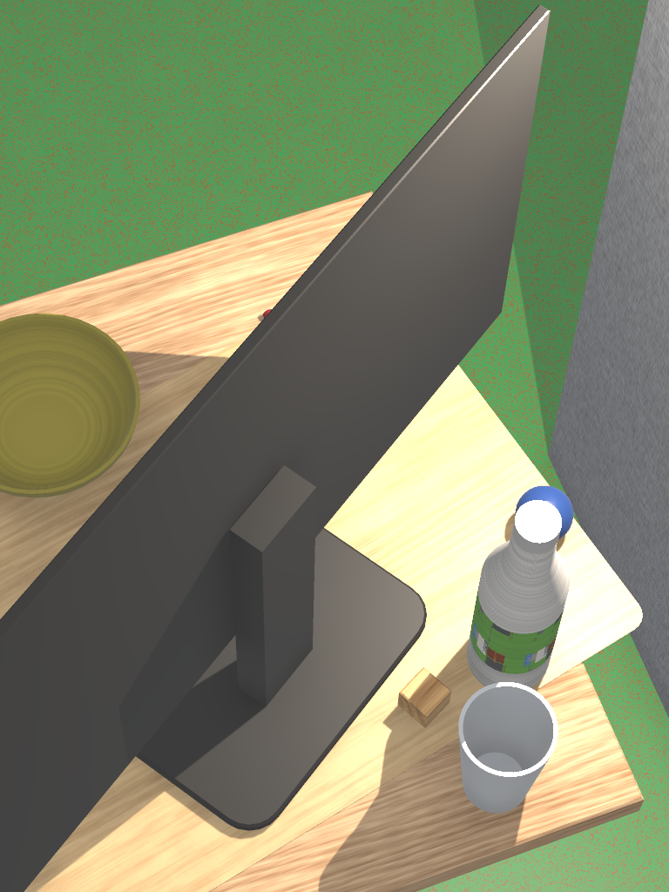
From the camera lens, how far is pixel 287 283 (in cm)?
184.6

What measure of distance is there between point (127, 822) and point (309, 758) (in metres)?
0.135

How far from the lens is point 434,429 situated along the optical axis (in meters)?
1.791

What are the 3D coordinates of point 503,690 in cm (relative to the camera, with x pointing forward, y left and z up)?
(158.9, -11.3, -16.4)

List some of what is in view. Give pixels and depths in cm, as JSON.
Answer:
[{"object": "bottle", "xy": [520, 601], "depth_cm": 156.1}, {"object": "monitor", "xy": [252, 513], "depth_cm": 144.8}]

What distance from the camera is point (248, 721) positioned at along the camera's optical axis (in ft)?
5.489

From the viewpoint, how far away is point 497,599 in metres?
1.570

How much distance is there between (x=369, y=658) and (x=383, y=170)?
1.080m

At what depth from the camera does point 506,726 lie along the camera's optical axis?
1.636 meters

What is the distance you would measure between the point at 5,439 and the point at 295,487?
39.1cm

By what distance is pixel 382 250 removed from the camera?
4.554 ft

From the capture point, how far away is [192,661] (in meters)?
1.550

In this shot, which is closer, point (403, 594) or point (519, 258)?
point (403, 594)

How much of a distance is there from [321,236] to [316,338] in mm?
500

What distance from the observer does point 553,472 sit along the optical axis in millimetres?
2505

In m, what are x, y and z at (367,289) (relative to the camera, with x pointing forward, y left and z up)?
(1.406, -0.019, 0.093)

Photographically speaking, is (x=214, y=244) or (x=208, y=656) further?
(x=214, y=244)
